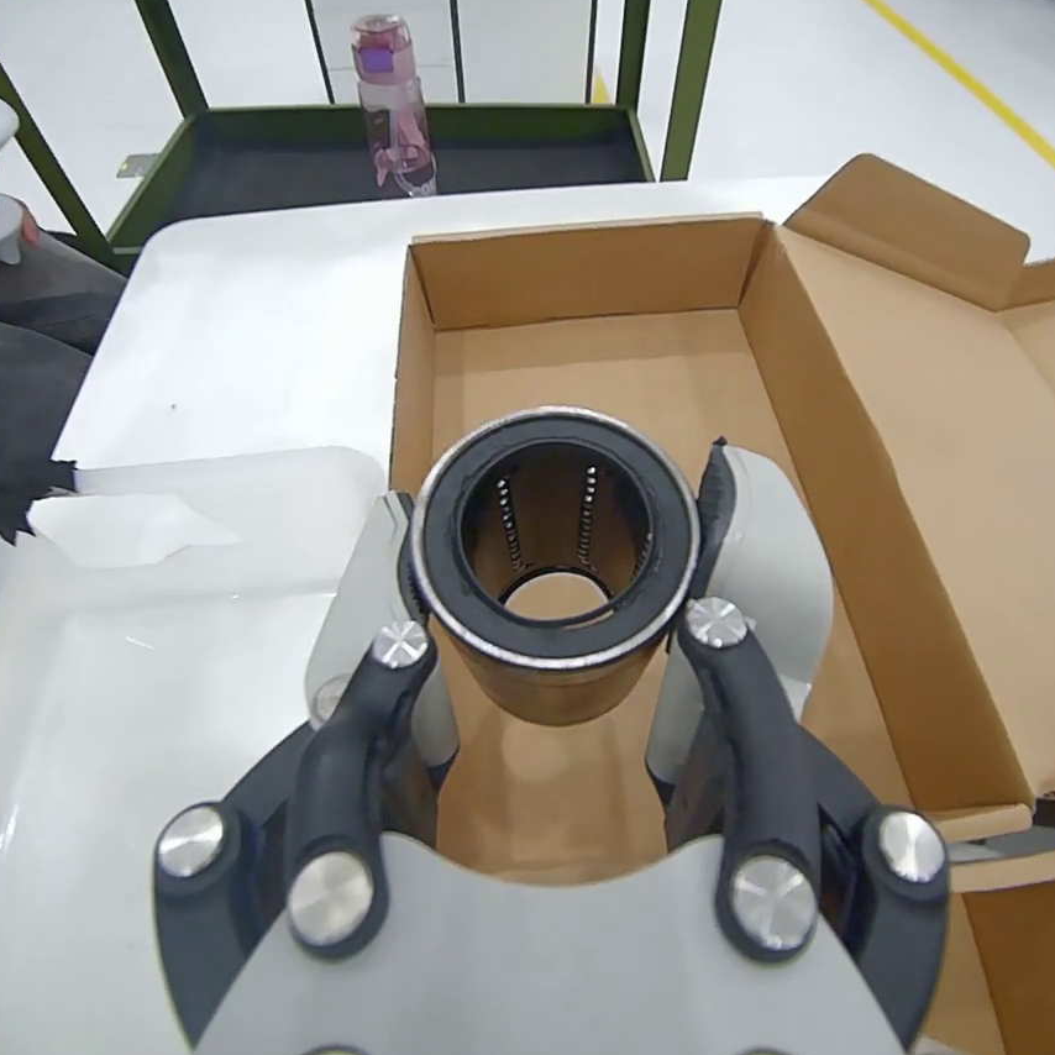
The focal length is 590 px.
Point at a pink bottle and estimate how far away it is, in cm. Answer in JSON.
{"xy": [387, 103], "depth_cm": 67.3}
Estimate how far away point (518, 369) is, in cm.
37.2
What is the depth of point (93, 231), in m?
0.616
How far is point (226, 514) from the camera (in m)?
0.240
